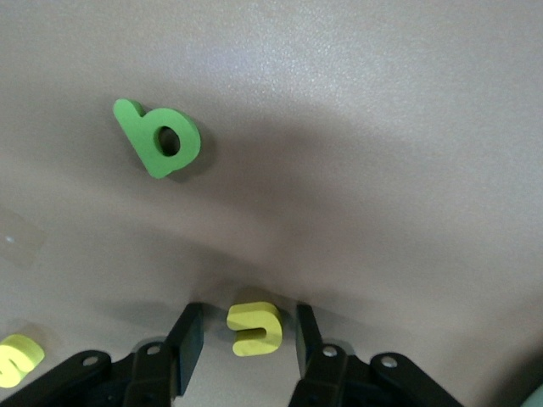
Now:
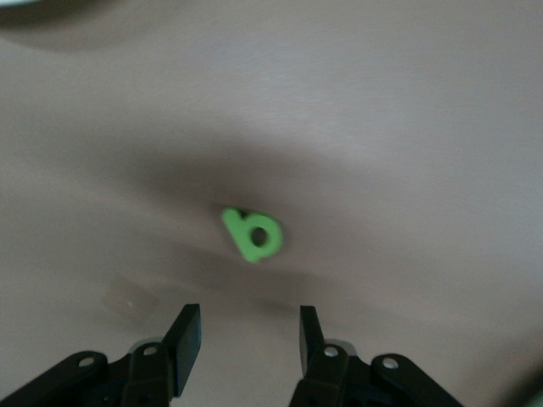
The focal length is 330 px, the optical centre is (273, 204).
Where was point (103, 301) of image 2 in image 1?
out of view
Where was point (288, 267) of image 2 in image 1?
[213, 187]
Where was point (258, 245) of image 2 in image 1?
[165, 153]
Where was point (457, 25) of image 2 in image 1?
out of view
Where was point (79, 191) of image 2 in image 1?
out of view
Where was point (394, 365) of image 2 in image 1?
on the gripper
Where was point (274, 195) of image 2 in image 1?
[185, 81]
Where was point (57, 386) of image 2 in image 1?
on the gripper
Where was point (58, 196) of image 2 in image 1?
out of view
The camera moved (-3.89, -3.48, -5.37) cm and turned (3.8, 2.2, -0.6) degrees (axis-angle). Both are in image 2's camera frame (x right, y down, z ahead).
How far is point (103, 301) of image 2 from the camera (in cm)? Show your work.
Match in image 1: out of view, so can't triangulate
Depth ≈ 19.1 cm
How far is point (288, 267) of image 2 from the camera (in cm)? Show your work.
Match in image 1: (213, 187)
Lens distortion: small
With the camera's turn undone = (213, 187) rotated by (-3.8, -2.2, 0.6) degrees = (200, 208)
Shift in x = 200 - 288 = -88 px
Pixels from centre = 200 - 273 = -73 px
Depth = (focal length × move right - pixels from centre × move ahead) / shift = (330 × (-3.89) - (-73) × (-5.37)) / (-88) = (-1283.7 - 392.01) / (-88) = -1675.71 / (-88) = 19.0 cm
